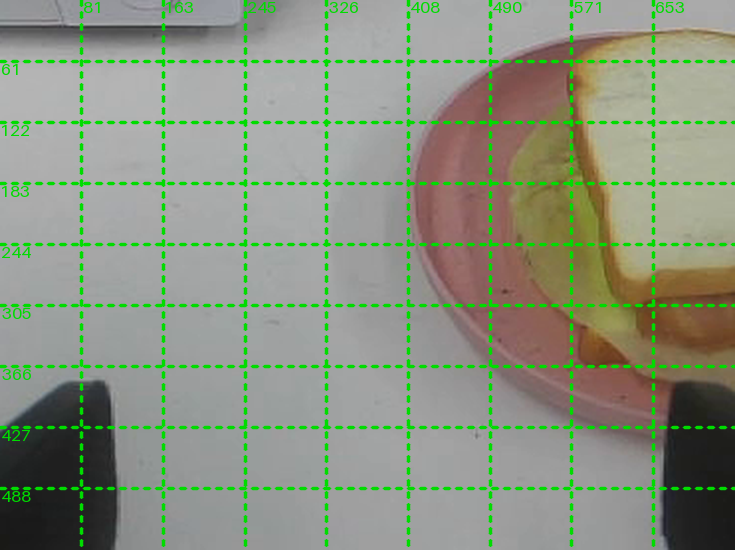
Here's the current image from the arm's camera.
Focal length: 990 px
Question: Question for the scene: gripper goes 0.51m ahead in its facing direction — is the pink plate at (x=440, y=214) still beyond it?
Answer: No

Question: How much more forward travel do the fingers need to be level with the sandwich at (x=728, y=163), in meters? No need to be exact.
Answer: Approx. 0.27m

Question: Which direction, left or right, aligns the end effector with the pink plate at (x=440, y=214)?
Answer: Right

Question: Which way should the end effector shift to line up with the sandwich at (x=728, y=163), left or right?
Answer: Right

